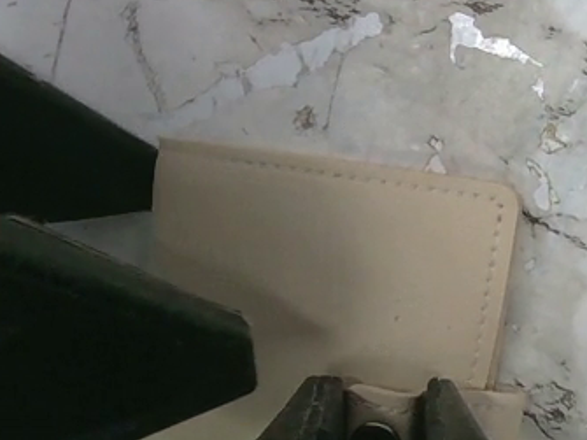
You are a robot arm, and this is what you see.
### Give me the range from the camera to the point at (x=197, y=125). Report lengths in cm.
18.1cm.

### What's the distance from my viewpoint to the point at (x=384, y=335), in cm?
It's roughly 15.0cm from the lens.

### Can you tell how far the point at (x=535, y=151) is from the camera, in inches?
The camera is 5.9in from the point at (x=535, y=151).

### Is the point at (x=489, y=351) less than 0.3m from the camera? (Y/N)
Y

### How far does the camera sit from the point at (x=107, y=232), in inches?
Approximately 7.4in.

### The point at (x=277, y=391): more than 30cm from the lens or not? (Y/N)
N

